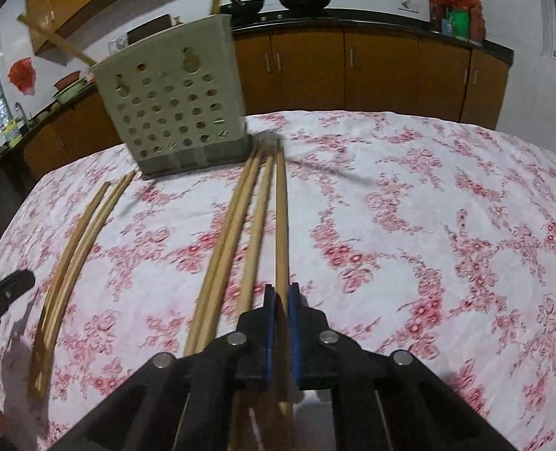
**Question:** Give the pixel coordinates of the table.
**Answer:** [459, 213]

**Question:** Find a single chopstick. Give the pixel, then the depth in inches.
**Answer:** [281, 221], 6.7 inches

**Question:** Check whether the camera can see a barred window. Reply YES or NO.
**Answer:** NO

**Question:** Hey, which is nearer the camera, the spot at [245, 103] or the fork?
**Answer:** This photo doesn't show any fork.

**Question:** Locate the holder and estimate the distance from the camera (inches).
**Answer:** [174, 107], 7.2 inches

